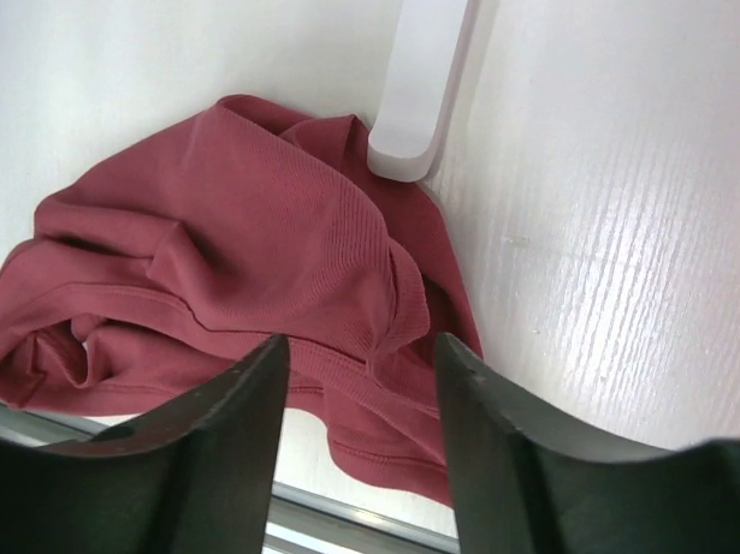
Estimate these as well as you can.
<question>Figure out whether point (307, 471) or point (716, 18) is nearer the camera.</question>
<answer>point (716, 18)</answer>
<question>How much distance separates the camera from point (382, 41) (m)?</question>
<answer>0.230 m</answer>
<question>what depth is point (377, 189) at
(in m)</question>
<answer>0.223 m</answer>
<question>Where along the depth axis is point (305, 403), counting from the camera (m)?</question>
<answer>0.253 m</answer>
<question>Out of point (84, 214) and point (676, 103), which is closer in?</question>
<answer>point (676, 103)</answer>
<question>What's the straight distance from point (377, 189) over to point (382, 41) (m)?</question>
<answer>0.075 m</answer>
